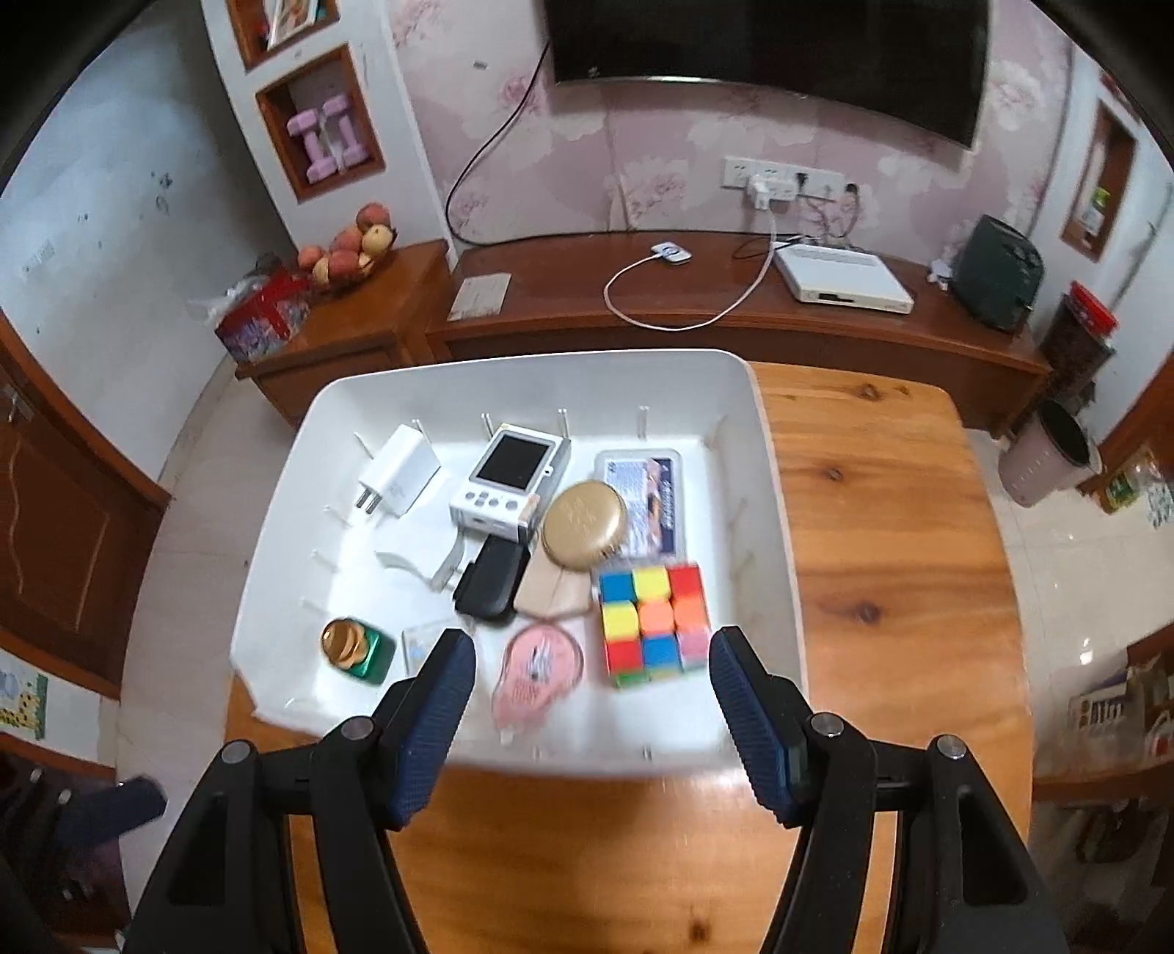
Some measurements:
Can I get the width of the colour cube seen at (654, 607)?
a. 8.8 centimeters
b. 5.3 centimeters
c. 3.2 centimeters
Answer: b
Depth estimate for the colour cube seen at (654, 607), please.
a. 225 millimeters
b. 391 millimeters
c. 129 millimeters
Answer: a
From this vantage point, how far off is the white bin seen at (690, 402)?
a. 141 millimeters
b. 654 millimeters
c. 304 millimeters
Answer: c
